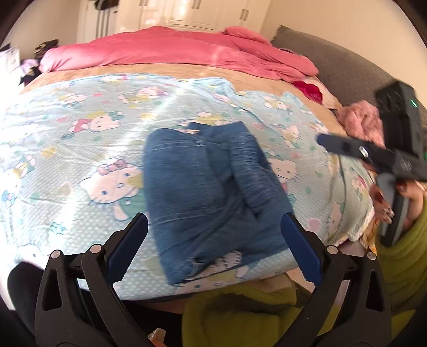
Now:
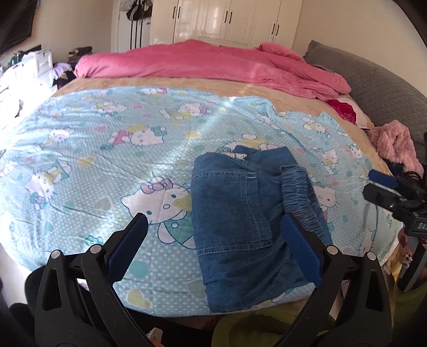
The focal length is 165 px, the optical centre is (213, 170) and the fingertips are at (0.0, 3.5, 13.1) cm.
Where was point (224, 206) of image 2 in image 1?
[174, 175]
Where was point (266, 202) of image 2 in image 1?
[216, 167]
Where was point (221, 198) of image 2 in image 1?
[170, 167]
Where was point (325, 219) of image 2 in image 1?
[285, 190]
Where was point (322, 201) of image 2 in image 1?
[281, 173]
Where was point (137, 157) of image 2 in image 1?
[94, 142]
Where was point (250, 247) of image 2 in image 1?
[201, 212]
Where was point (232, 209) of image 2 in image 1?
[181, 176]
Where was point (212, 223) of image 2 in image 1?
[162, 193]
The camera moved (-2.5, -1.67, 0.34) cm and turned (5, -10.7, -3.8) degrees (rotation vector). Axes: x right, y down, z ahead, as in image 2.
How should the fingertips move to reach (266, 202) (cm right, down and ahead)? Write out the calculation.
In image 1: (216, 167)
Lens distortion: too large to triangulate
Estimated depth ≈ 18.1 cm
Right of the camera ≈ 6.1 cm
Down from the camera ≈ 3.8 cm
Offset = (right, down, depth) - fingertips = (6.1, 3.8, 18.1) - (0.0, 3.5, 13.1) = (6.1, 0.3, 5.0) cm
Between the fingers? no
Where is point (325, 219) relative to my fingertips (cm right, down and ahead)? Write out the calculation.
In image 1: (285, 190)
Lens distortion: too large to triangulate
Estimated depth ≈ 21.0 cm
Right of the camera ≈ 18.1 cm
Down from the camera ≈ 7.9 cm
Offset = (right, down, depth) - fingertips = (18.1, 7.9, 21.0) - (0.0, 3.5, 13.1) = (18.1, 4.4, 7.9) cm
Between the fingers? no
